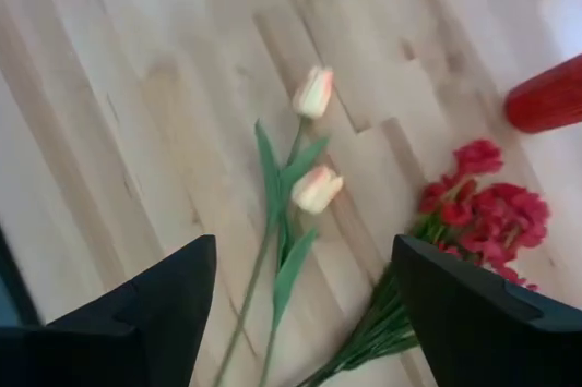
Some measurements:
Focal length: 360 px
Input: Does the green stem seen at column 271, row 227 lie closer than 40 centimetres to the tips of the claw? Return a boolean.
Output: true
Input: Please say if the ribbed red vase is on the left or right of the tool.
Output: right
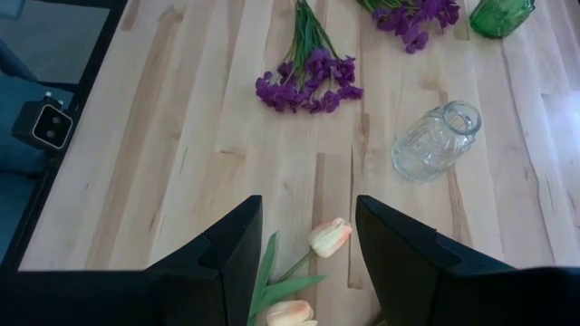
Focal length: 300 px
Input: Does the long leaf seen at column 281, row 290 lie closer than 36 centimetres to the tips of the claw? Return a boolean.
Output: true
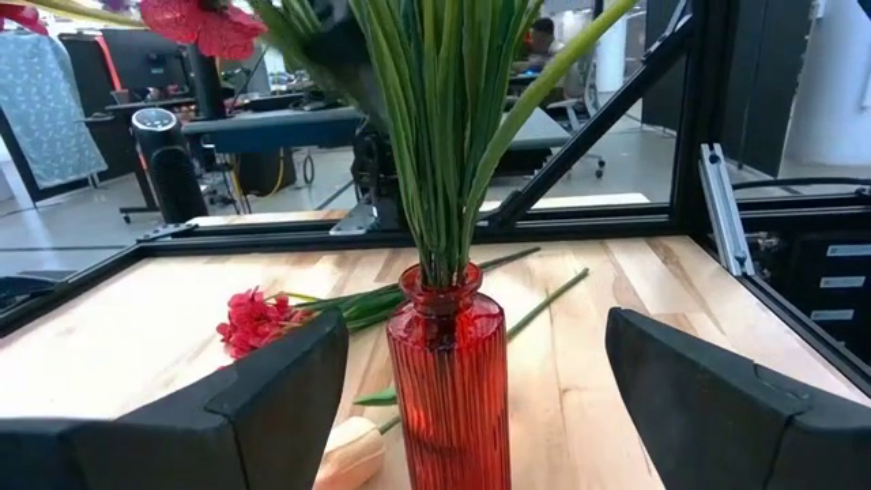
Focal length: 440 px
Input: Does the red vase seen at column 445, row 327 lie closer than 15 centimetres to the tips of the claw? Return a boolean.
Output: true
